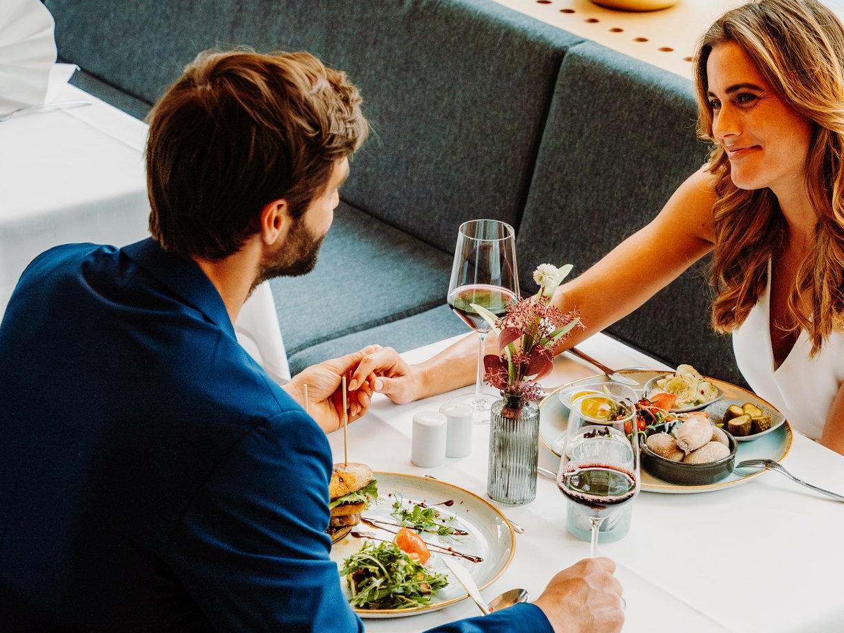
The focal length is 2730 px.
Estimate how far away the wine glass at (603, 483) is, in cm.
310.4
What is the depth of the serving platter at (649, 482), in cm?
341.1
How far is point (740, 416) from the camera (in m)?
3.457
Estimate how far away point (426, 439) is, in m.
3.326
